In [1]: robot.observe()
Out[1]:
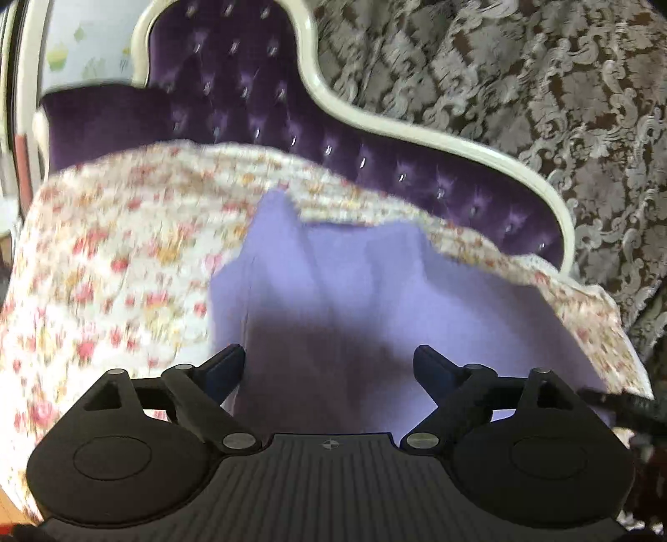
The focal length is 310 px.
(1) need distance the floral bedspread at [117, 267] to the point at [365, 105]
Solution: 66.9 centimeters
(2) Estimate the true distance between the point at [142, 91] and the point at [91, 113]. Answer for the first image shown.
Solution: 15.7 centimeters
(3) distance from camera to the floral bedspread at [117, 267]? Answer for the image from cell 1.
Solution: 28.4 centimeters
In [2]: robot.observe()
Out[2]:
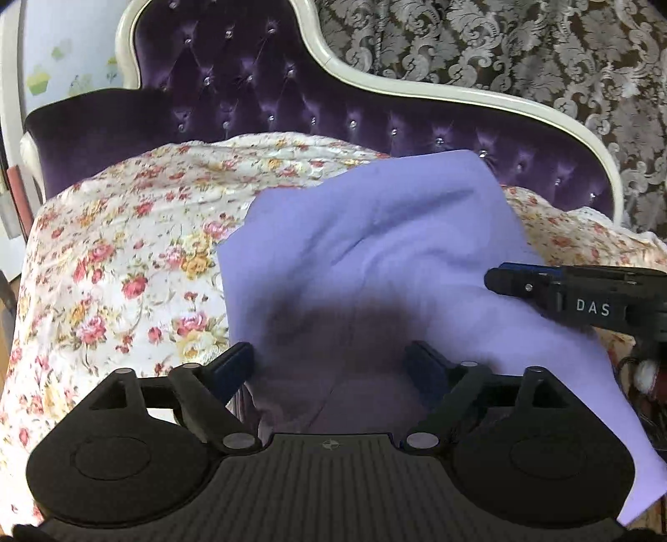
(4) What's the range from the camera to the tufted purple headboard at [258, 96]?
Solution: 61.8 centimeters
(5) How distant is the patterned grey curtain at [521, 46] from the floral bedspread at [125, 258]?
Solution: 81.2 centimeters
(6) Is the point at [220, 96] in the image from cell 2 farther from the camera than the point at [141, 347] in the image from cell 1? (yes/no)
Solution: yes
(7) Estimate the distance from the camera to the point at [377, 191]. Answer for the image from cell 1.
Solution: 68.2 centimeters
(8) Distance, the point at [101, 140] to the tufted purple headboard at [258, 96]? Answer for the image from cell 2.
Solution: 36.8 centimeters
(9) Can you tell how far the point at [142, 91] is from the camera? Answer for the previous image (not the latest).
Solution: 55.2 centimeters
